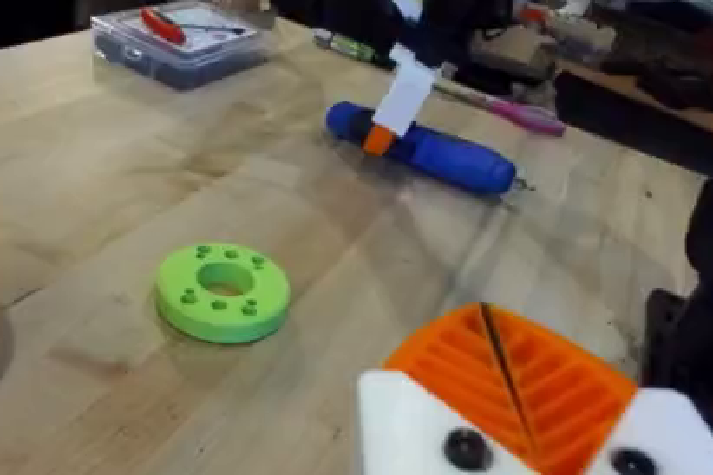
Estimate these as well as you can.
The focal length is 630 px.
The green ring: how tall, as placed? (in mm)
21 millimetres.
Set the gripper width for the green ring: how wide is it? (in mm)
87 millimetres.
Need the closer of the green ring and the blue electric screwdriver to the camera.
The green ring.
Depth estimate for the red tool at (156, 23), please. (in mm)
710 millimetres.
